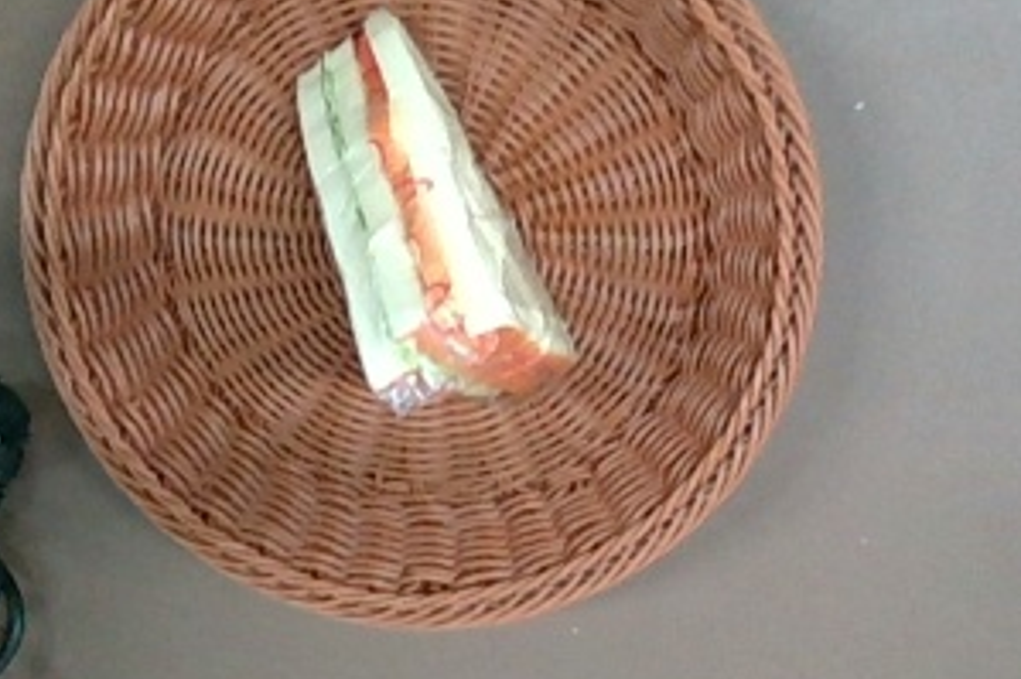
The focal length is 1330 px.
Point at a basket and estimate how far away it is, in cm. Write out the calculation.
Location: (182, 233)
Edges: (22, 228), (821, 228)
Apparent span = 821 − 22 = 799 px
Real span ≈ 29.1 cm
Distance = focal length × real span / apparent span = 1330 × 29.1 / 799 = 48.4 cm
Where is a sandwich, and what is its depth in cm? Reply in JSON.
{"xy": [425, 216], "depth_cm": 43.1}
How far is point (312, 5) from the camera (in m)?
0.50
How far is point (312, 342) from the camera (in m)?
0.53
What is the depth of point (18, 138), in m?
0.53
